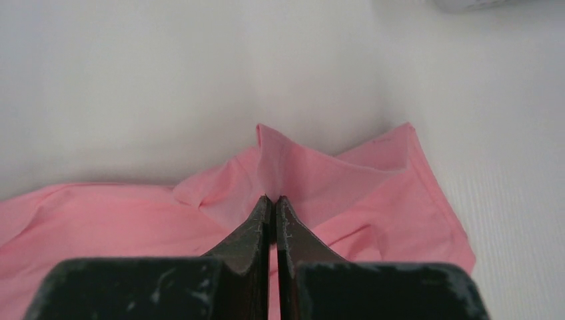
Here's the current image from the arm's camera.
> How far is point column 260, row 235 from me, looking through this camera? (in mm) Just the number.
93
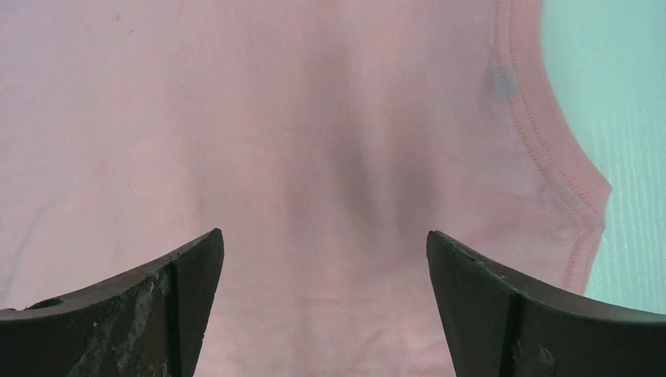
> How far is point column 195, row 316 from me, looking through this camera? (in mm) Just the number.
118
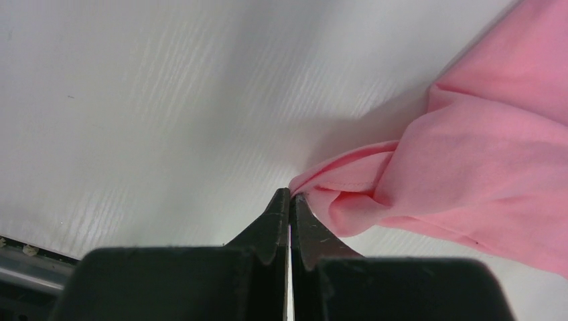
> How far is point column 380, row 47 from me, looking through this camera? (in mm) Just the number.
161
